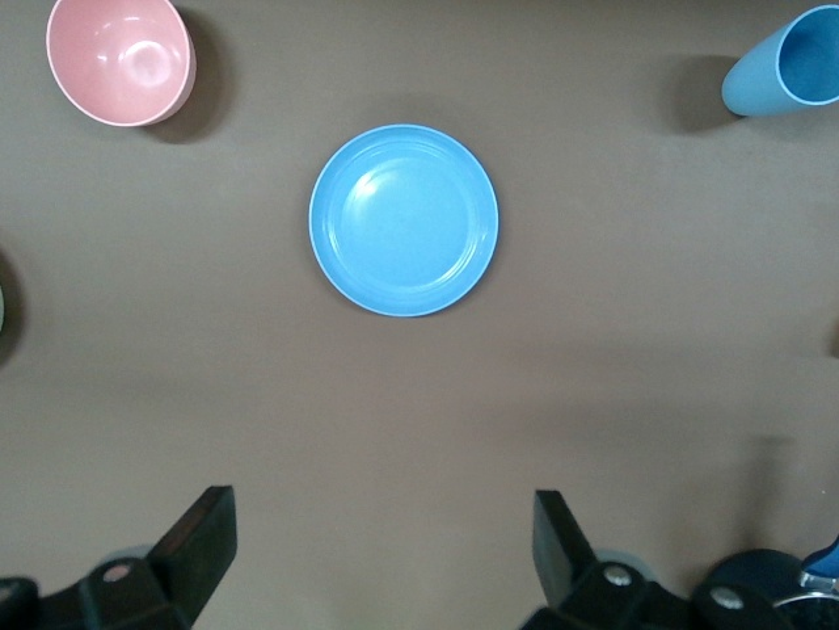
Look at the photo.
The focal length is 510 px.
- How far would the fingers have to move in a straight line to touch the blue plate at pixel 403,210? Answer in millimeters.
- around 420 millimeters
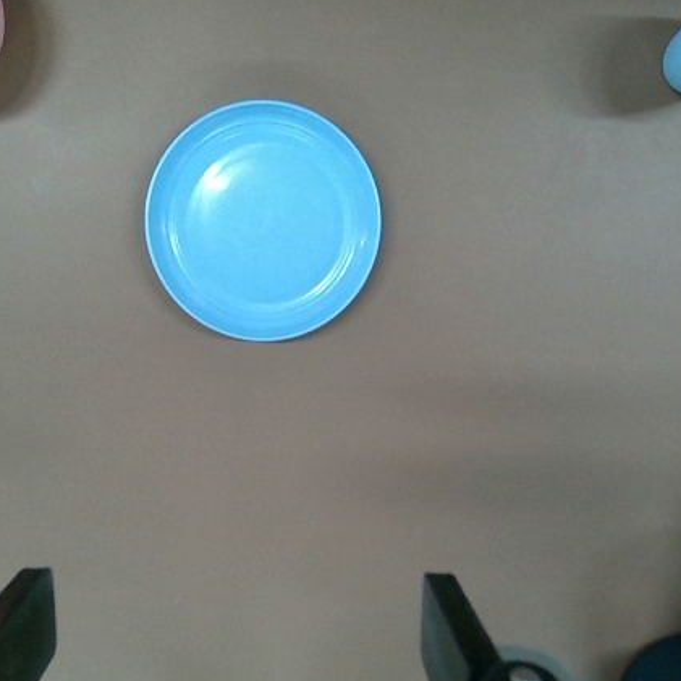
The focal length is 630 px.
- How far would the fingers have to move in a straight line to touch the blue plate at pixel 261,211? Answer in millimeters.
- around 421 millimeters
